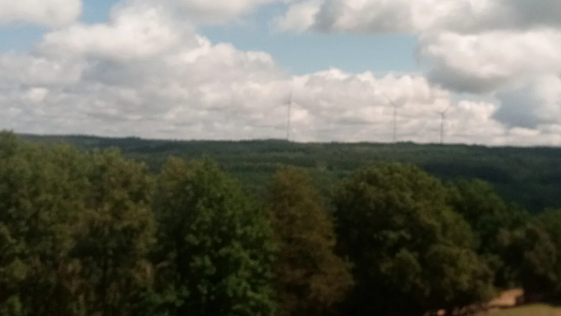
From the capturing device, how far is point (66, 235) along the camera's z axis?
37081 millimetres

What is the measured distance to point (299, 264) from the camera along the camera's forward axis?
152 feet

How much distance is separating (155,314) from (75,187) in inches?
330

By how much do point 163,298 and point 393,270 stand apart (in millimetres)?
14930

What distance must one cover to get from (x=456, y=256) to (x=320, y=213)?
9592 mm

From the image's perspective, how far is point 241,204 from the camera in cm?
4267

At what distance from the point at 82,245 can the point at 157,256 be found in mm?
4607

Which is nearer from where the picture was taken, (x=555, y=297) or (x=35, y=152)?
(x=35, y=152)

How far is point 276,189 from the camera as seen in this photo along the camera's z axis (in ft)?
157

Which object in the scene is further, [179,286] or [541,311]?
[541,311]

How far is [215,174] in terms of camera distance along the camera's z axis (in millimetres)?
42620

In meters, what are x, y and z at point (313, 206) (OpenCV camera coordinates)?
(2.28, 3.23, 47.79)

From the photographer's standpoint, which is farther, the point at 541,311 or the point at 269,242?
the point at 541,311

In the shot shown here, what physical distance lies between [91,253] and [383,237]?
1880 cm

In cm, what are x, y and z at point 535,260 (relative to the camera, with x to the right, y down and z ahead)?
(2101, 846, 5709)

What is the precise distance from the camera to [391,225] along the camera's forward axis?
158 feet

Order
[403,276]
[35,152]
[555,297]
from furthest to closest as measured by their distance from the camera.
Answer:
[555,297] → [403,276] → [35,152]

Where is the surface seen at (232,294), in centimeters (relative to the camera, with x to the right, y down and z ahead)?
(-266, 770, 4075)

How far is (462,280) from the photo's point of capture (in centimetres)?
4652

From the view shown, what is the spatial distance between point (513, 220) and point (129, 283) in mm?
35457

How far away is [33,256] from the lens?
118 ft

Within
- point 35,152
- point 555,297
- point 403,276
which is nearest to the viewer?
point 35,152

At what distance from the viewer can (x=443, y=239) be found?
48133mm
